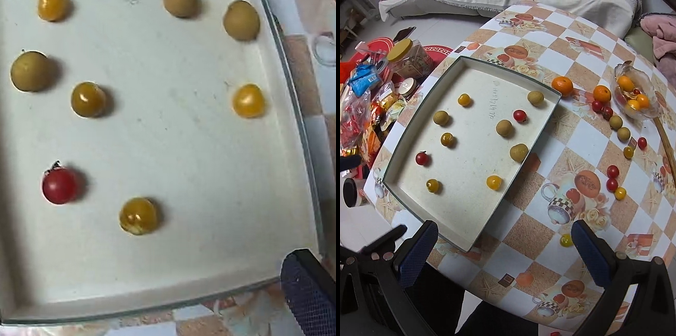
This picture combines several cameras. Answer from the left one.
- Would the tomatoes at [60, 186] go between two walls 1.2 cm apart? Return a boolean.
- False
- From the camera, how far is the longans at [33, 71]? Reply in plain English.
- Roughly 22.6 cm from the viewpoint.
- What distance separates the tomatoes at [60, 186] from the camera? Reply in plain English.
- Around 22.0 cm.
- From this vantage point, how far off is the tray at [295, 118]? Reply in plain English.
- That's 21.3 cm.
